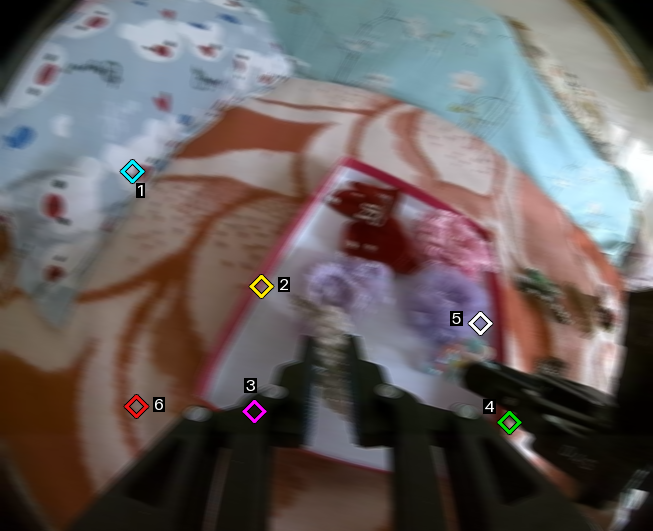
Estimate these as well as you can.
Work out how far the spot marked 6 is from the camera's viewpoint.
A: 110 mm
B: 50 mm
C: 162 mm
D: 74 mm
A: 110 mm

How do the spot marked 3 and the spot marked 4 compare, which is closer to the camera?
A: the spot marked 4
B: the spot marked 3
B: the spot marked 3

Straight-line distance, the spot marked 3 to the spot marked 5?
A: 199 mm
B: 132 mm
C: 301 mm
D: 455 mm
A: 199 mm

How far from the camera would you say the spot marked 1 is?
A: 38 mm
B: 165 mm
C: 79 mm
B: 165 mm

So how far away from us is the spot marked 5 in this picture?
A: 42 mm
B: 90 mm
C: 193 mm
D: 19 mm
C: 193 mm

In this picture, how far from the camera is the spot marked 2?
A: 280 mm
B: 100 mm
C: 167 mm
C: 167 mm

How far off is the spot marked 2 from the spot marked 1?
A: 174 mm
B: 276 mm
A: 174 mm

